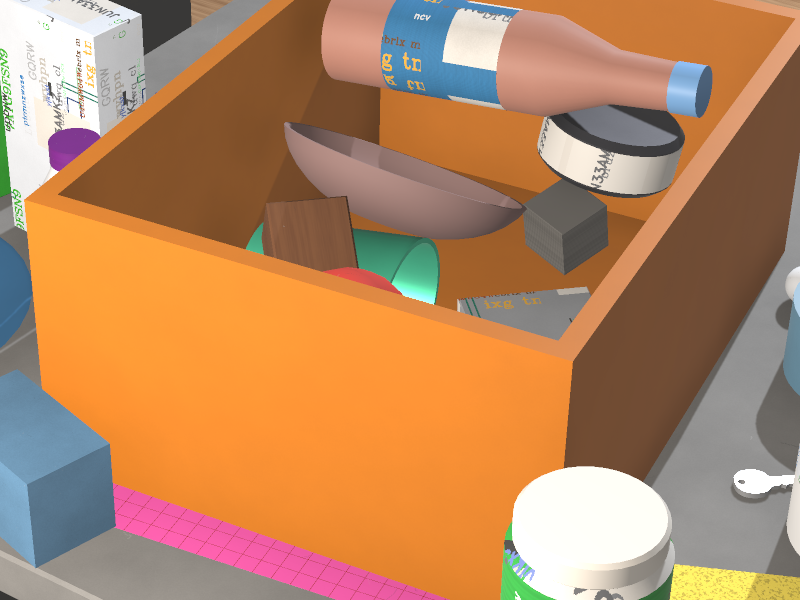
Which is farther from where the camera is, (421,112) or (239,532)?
(421,112)

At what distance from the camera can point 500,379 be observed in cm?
96.1

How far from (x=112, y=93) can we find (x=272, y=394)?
281mm

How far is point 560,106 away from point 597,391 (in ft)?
0.83

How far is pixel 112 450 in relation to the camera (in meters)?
1.11

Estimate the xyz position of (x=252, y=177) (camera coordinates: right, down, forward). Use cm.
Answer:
(-9.0, -7.5, 124.9)

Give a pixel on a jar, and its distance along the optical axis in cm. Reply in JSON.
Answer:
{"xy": [588, 539], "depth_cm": 89.0}

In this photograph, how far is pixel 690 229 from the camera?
1077 mm

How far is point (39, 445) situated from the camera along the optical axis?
1058mm

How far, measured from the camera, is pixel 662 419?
3.729ft

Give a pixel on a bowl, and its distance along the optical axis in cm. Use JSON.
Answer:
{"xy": [396, 191], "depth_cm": 113.2}

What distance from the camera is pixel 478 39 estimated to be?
119.1 centimetres

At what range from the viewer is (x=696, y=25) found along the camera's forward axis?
1.26m

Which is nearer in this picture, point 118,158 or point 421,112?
point 118,158

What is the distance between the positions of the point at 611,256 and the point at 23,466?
44.1 centimetres

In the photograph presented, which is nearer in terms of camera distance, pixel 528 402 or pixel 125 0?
pixel 528 402

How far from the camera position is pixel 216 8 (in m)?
3.40

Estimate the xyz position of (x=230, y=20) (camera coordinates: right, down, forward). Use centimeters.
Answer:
(-13.1, -21.6, 158.6)

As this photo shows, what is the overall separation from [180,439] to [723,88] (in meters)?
0.43
